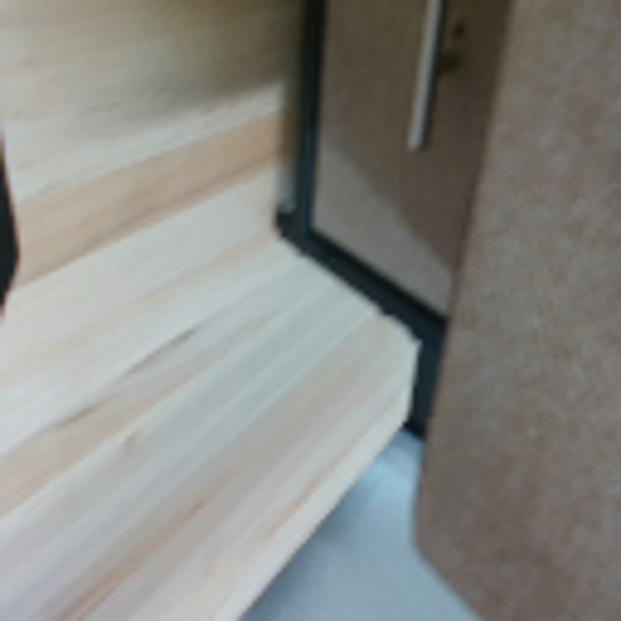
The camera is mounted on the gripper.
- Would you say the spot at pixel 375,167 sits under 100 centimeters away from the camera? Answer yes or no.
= Yes.
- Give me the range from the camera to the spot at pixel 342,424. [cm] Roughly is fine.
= 69
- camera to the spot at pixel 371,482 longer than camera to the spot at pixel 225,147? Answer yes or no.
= Yes.
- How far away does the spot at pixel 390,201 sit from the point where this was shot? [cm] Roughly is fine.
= 43
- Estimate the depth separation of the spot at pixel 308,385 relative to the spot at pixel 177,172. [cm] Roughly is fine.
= 21
